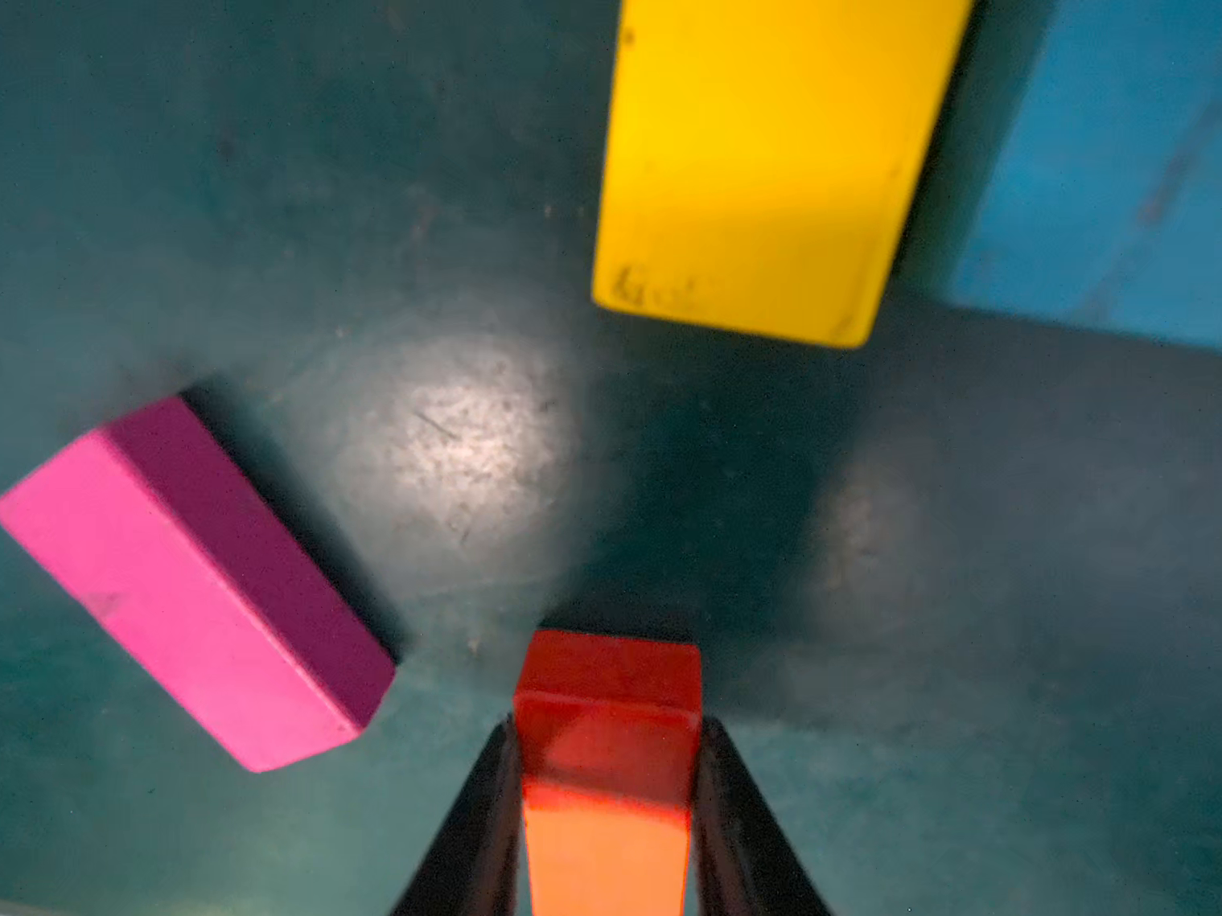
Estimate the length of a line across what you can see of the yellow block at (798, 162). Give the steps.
Real size: about 3.1 cm
Edges: (607, 142), (920, 176)
Apparent size = sqrt((920 - 607)^2 + (176 - 142)^2) = 315 px
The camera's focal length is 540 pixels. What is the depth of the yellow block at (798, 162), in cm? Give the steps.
Depth = focal length * real size / apparent size = 540 * 3.1 / 315 = 5.3 cm
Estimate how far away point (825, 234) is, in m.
0.056
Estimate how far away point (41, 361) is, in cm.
8.9
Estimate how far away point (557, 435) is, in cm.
8.3
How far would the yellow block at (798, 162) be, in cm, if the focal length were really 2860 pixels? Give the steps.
Depth = focal length * real size / apparent size = 2860 * 3.1 / 315 = 28.1 cm
